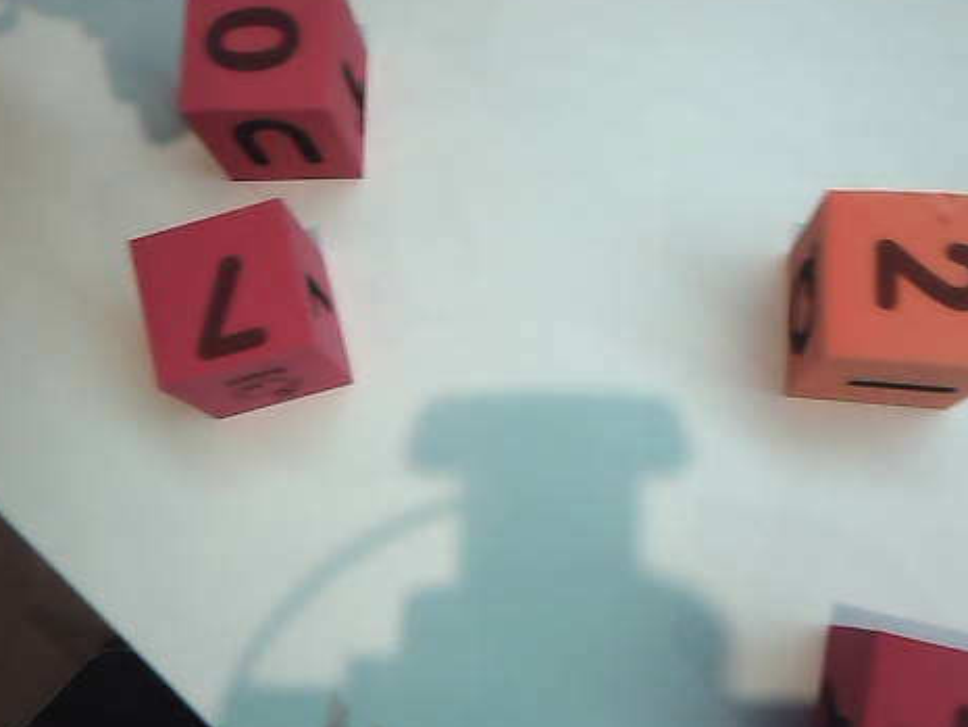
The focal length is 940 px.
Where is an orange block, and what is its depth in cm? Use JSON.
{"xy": [902, 278], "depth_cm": 26.6}
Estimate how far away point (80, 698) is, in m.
0.946
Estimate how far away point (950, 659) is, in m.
0.245
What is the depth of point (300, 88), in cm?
30.3
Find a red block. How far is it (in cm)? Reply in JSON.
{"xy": [236, 288], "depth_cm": 29.1}
